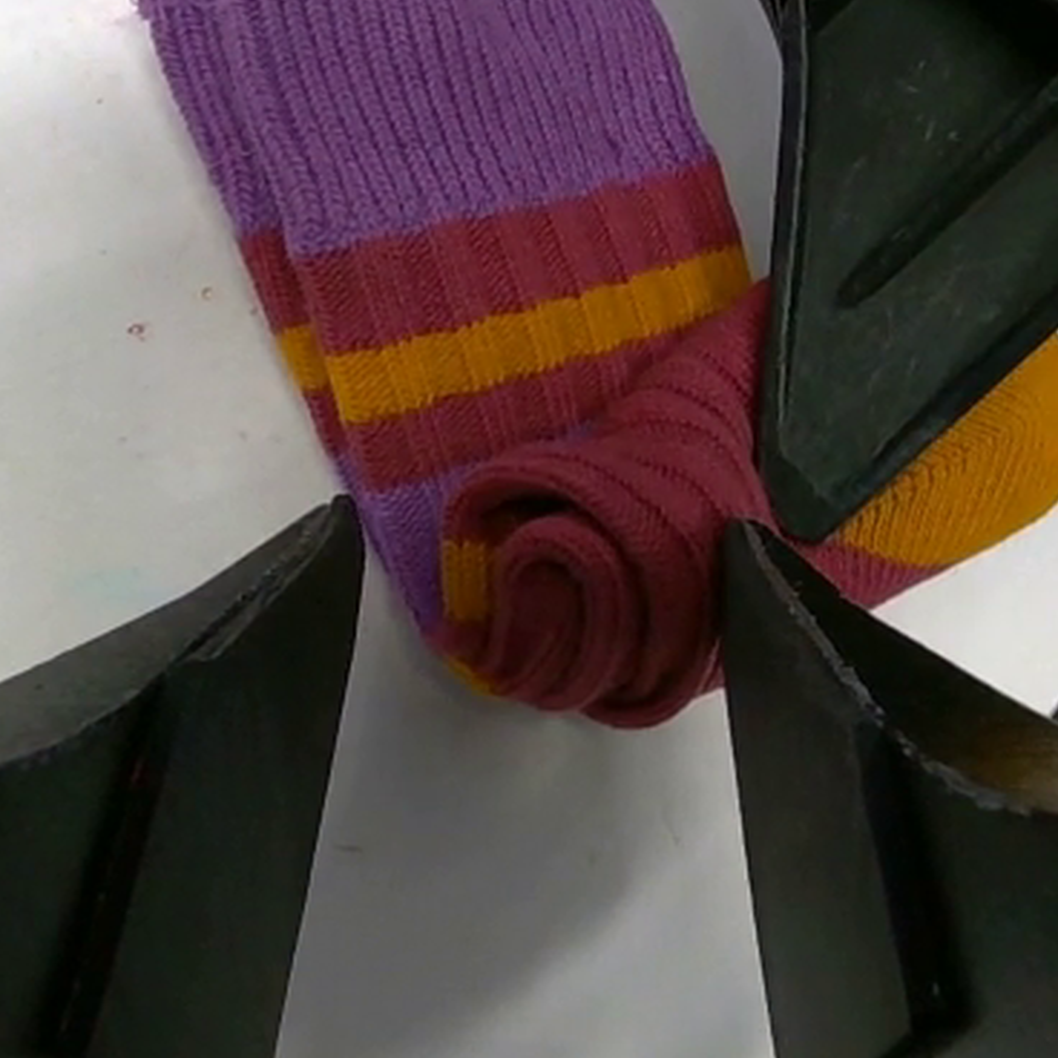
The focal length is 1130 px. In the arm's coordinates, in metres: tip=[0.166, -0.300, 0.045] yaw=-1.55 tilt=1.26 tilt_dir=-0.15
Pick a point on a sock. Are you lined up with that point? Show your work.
Sock: at (455, 150)
Spot straight below the gripper: (537, 537)
Gap right in the image: about -0.011 m
Gap up in the image: about 0.061 m
Image right, in the arm's axes = (cos(yaw), sin(yaw)) = (cos(-1.55), sin(-1.55)) = (0.021, -1.000)
Image up, in the arm's axes = (-sin(yaw), cos(yaw)) = (1.000, 0.021)
Move = gap right * image right + gap up * image up = -0.011 * (0.021, -1.000) + 0.061 * (1.000, 0.021) = (0.061, 0.012) m
Goal = tip + move = (0.166, -0.300) + (0.061, 0.012) = (0.227, -0.288) m
Length of the move = sqrt(0.061^2 + 0.012^2) = 0.062 m
Lined up (within 0.02 m)? 0.062 >= 0.02, so no
